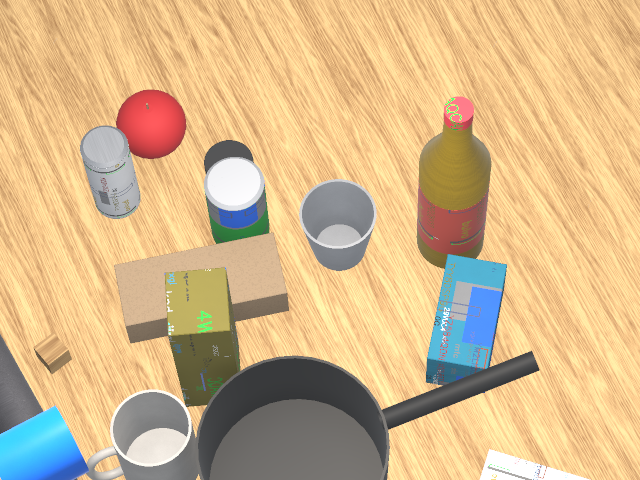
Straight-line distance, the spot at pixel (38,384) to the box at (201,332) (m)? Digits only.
0.28
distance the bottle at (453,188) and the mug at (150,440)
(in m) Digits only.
0.43
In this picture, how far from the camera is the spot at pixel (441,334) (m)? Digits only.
2.17
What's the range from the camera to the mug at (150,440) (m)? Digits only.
2.20
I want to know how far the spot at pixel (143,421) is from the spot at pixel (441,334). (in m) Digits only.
0.33
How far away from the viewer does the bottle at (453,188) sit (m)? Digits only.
2.11
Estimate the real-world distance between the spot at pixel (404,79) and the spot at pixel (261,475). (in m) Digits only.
0.52
